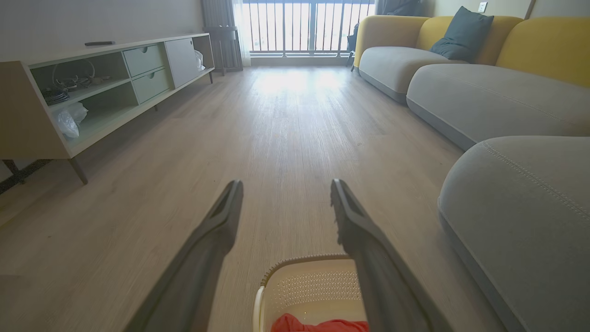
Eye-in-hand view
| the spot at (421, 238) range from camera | 0.702 m. |
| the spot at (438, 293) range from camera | 0.554 m. |
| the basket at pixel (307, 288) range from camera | 0.513 m. |
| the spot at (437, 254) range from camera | 0.654 m. |
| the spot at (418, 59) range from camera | 1.608 m. |
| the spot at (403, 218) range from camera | 0.777 m. |
